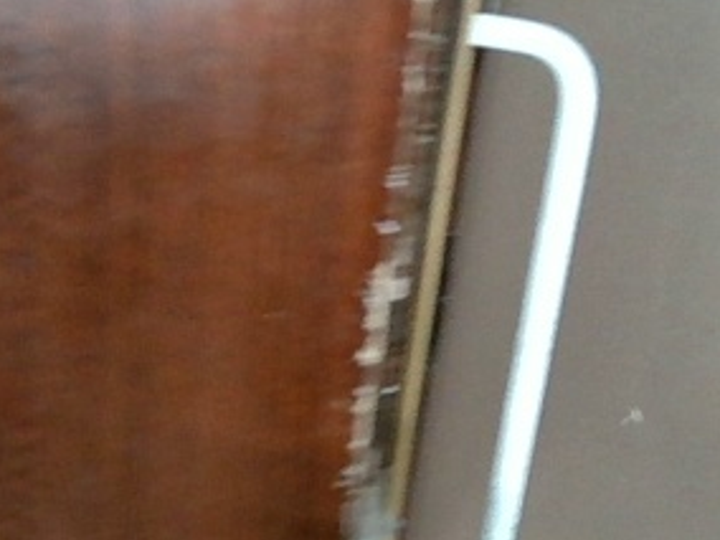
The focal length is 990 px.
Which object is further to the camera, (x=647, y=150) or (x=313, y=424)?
(x=647, y=150)

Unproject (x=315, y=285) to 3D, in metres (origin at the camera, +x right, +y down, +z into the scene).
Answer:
(-0.008, 0.003, 0.191)

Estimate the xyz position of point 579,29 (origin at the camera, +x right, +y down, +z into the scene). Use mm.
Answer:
(84, -92, 375)

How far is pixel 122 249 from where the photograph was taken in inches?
7.73

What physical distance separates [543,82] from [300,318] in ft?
0.728

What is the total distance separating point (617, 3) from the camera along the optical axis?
14.57 inches

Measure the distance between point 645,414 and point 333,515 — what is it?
9.30 inches

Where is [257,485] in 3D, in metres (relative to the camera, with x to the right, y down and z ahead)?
(-0.021, 0.044, 0.203)

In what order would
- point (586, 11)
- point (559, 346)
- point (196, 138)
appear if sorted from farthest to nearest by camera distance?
1. point (559, 346)
2. point (586, 11)
3. point (196, 138)

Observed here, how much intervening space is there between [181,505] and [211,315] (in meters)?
0.043

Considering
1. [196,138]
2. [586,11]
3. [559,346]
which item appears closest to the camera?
[196,138]

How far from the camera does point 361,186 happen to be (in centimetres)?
18.5

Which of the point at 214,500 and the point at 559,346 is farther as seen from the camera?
the point at 559,346

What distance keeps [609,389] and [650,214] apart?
74 mm

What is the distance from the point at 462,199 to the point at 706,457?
0.147 m

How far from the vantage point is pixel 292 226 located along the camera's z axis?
0.620 feet

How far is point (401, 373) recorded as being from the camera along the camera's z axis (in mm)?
217

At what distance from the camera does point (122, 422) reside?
0.205 metres

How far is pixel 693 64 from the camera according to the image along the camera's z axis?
1.212 feet

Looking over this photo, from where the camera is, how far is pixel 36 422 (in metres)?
0.209

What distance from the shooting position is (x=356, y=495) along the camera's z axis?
7.93 inches

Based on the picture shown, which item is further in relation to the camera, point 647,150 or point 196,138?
point 647,150
